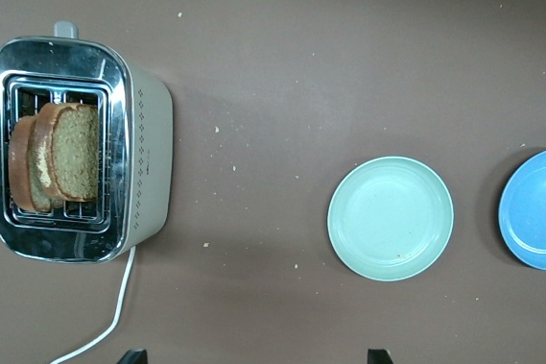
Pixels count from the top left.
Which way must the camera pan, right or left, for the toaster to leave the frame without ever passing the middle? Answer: right
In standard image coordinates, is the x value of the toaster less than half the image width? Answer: yes
